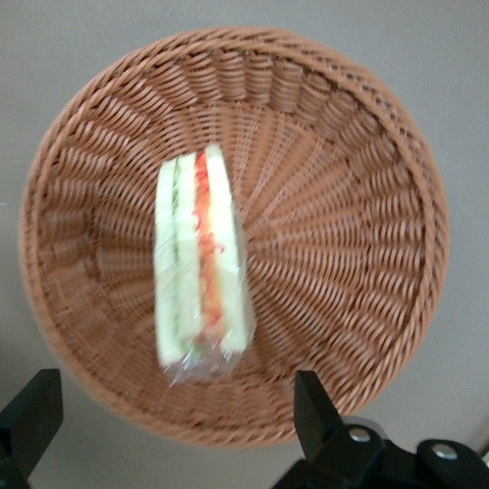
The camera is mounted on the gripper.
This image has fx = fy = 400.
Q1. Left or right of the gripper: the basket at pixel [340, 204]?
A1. right

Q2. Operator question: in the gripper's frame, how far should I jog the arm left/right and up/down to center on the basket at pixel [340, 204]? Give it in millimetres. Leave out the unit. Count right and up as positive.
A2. [112, 63]

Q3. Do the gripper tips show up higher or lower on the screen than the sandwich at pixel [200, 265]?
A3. lower

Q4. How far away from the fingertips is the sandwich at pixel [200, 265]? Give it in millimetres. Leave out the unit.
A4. 77

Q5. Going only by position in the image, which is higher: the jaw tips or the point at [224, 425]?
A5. the jaw tips

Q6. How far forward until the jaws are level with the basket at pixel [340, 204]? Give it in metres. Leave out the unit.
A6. 0.149

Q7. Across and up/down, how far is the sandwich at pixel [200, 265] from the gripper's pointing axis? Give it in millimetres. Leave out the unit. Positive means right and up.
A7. [7, 32]

